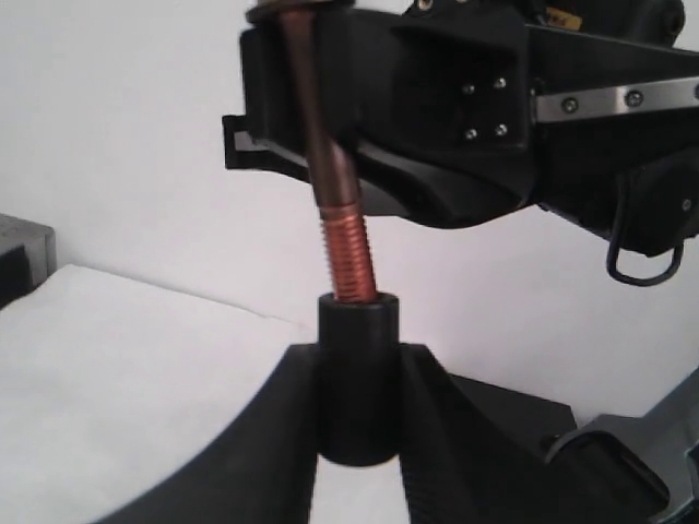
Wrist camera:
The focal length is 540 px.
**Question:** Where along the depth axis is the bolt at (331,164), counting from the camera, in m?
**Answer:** 0.113 m.

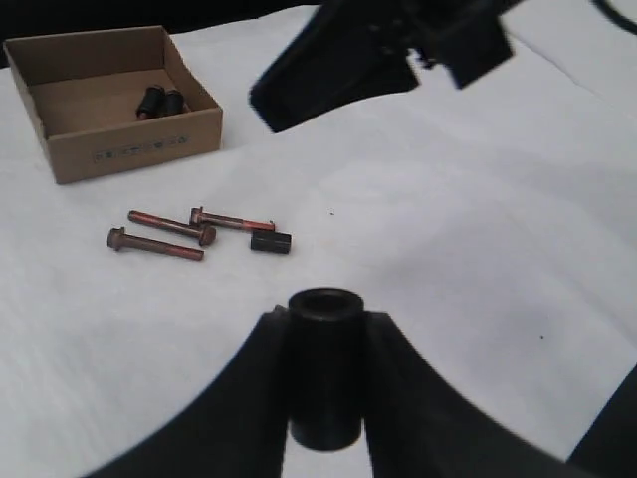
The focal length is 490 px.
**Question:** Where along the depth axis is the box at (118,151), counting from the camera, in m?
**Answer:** 0.429 m.

